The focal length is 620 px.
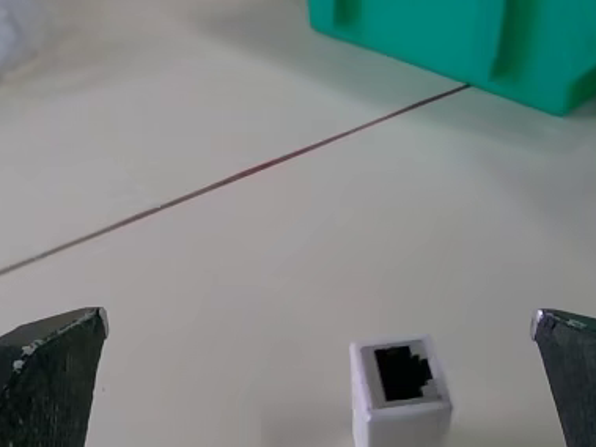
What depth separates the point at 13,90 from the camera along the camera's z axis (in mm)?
321

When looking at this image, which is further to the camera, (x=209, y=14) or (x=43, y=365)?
(x=209, y=14)

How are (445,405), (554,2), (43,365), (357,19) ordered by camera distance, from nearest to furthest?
(43,365) → (445,405) → (554,2) → (357,19)

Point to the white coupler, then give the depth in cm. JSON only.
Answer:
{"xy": [400, 417], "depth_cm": 11.6}

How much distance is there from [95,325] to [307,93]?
0.21 m

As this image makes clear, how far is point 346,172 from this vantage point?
0.807 feet

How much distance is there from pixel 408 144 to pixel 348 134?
26 mm

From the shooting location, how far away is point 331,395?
16.0 cm

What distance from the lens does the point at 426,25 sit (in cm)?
27.0

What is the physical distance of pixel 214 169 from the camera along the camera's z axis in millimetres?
252

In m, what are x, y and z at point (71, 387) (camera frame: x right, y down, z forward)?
(-0.032, 0.023, 0.083)

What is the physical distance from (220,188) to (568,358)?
0.554 feet

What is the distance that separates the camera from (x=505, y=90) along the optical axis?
0.26 meters

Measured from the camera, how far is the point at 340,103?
0.28 m

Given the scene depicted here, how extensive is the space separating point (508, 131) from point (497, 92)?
0.054 ft

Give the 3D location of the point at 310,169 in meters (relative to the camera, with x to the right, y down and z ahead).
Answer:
(0.005, -0.021, 0.249)

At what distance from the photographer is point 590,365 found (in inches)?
3.41
